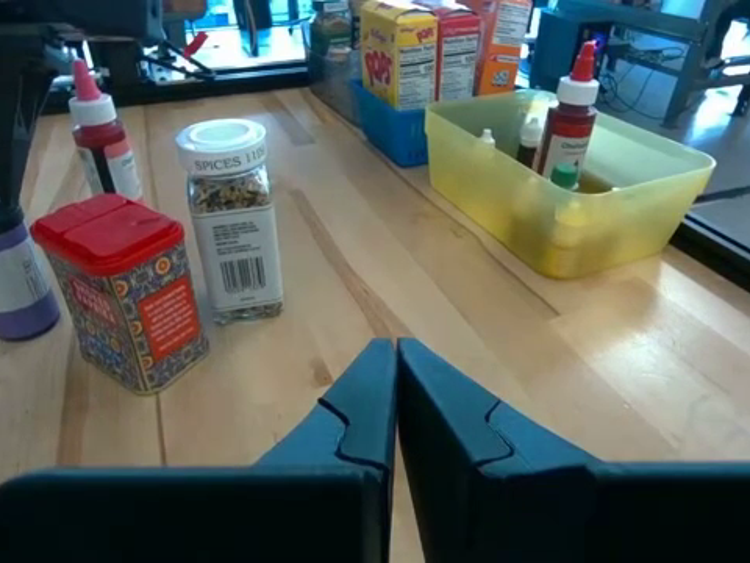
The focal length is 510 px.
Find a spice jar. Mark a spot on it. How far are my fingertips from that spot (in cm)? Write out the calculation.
Where the fingertips would meet: at (406, 368), depth ≈ 10.9 cm
Spice jar: at (230, 221), depth ≈ 26.1 cm
Ahead = object depth - fingertip depth = 26.1 - 10.9 = 15.2 cm
Right of the fingertips ≈ -7.5 cm
Down from the fingertips ≈ -4.9 cm
Total distance = √(ahead² + right² + down²) = √(15.2² + (-7.5)² + (-4.9)²) = 17.6 cm
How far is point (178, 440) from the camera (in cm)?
23.5
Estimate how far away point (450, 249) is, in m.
0.365
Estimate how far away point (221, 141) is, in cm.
24.7
